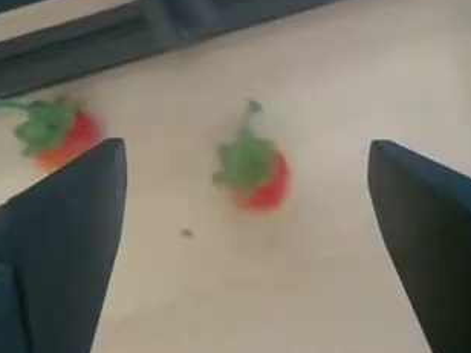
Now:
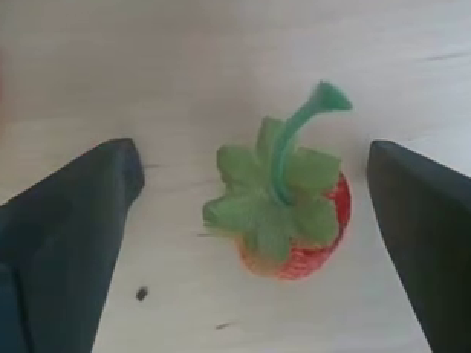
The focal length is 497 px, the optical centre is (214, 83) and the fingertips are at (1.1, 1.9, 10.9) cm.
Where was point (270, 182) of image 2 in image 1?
[244, 159]
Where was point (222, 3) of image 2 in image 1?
[217, 74]
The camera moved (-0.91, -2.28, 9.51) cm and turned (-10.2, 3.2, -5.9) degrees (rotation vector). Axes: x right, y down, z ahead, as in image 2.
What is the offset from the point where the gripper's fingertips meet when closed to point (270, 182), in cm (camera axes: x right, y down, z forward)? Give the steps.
In image 1: (244, 159)
Lens distortion: small
Corrected for the turn = (244, 159) rotated by (10.2, -3.2, 5.9) degrees = (213, 71)
Shift in y = 71 - 182 = -111 px
Pixels from centre = 71 - 83 = -12 px
Depth = (focal length * move down - pixels from centre * move ahead) / shift = (497 * (-2.28) - (-12) * 9.51) / (-111) = (-1133.16 - (-114.12)) / (-111) = -1019.04 / (-111) = 9.2 cm
Right of the camera = (x - centre x) * depth / focal length = (270 - 214) * 9.2 / 497 = 1.0 cm
Down from the camera = (y - centre y) * depth / focal length = (182 - 83) * 9.2 / 497 = 1.8 cm
Offset = (right, down, depth) - fingertips = (1.0, 1.8, 9.2) - (1.1, 1.9, 10.9) = (-0.1, -0.1, -1.7) cm
Would closing now pinch that exact spot? yes
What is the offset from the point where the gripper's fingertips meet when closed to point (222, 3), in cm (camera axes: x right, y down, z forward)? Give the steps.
In image 1: (217, 74)
Lens distortion: small
Corrected for the turn = (217, 74) rotated by (10.2, -3.2, 5.9) degrees = (195, -17)
Shift in x = 195 - 222 = -27 px
Pixels from centre = 195 - 214 = -19 px
Depth = (focal length * move right - pixels from centre * move ahead) / shift = (497 * (-0.91) - (-19) * 9.51) / (-27) = (-452.27 - (-180.69)) / (-27) = -271.58 / (-27) = 10.1 cm
Right of the camera = (x - centre x) * depth / focal length = (222 - 214) * 10.1 / 497 = 0.2 cm
Down from the camera = (y - centre y) * depth / focal length = (3 - 83) * 10.1 / 497 = -1.6 cm
Offset = (right, down, depth) - fingertips = (0.2, -1.6, 10.1) - (1.1, 1.9, 10.9) = (-0.9, -3.5, -0.8) cm
Would closing now pinch that exact spot? no
